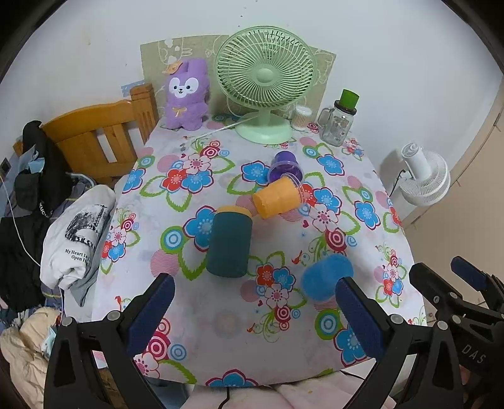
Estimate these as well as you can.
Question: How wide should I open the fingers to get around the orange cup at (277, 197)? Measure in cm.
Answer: roughly 6.2 centimeters

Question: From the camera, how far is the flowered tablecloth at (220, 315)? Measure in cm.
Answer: Close to 28.3 centimeters.

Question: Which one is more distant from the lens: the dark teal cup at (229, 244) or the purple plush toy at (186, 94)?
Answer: The purple plush toy is further away.

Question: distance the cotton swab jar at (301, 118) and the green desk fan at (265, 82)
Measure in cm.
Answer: My estimate is 26.0 centimeters.

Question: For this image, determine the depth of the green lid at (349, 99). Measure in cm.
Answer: Looks like 43.3 centimeters.

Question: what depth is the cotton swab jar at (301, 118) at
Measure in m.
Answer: I'd say 0.553 meters.

